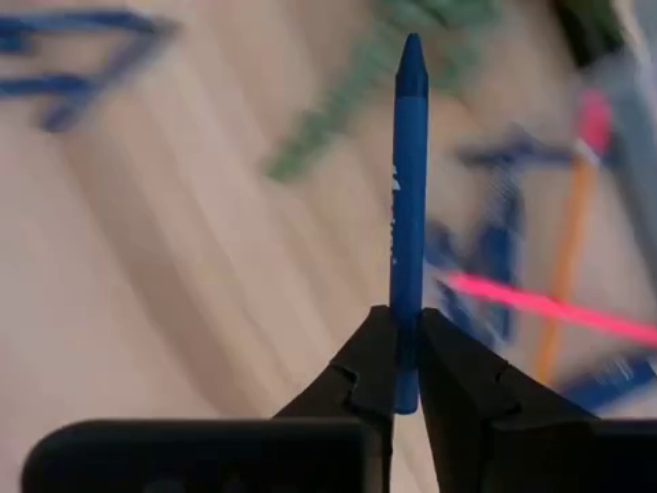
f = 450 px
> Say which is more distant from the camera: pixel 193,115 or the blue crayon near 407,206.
pixel 193,115
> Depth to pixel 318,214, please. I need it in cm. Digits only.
25
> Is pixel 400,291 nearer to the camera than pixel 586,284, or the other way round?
pixel 400,291
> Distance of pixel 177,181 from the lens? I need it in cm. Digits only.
25
